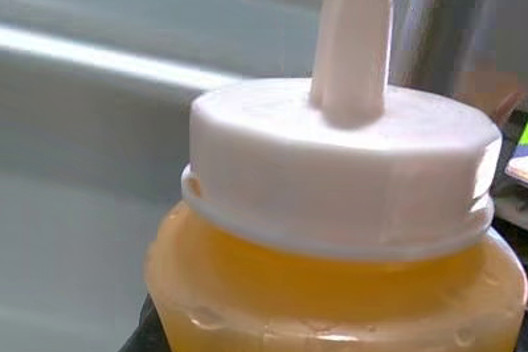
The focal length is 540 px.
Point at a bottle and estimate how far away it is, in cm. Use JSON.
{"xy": [339, 291], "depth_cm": 5.7}
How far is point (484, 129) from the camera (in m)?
0.064
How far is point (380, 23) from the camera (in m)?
0.060
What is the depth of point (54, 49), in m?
0.215
